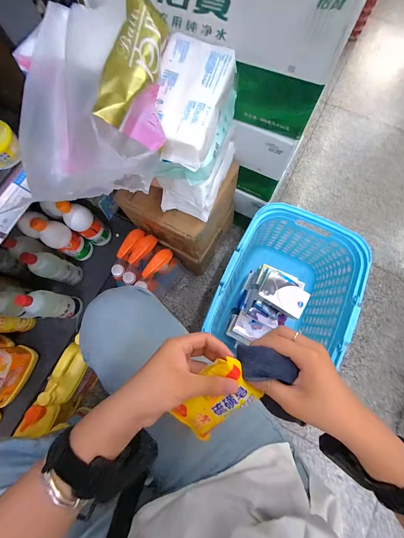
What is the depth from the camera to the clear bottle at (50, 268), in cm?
70.1
